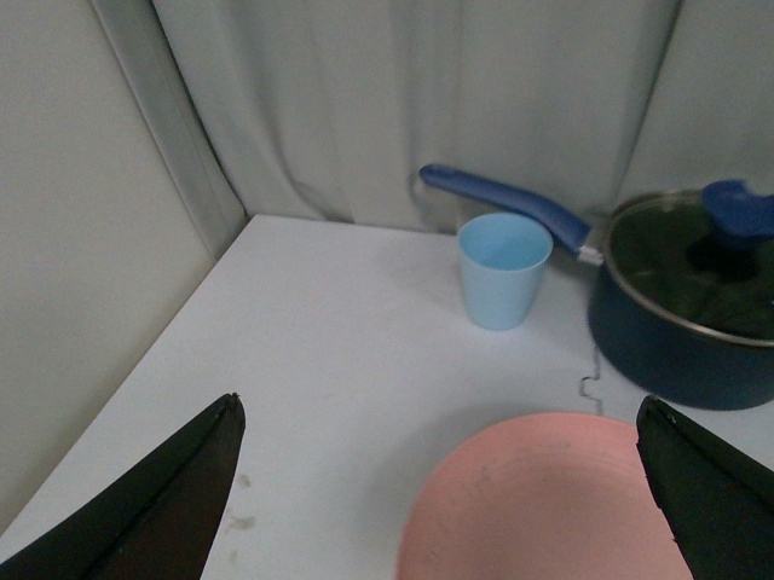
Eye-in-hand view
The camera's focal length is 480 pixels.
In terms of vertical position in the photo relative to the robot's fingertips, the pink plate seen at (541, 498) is further down.
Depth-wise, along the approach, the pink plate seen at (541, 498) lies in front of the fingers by 14 cm.
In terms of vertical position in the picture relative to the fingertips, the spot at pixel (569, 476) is further down.
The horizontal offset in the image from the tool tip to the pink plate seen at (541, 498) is 10 cm to the right.
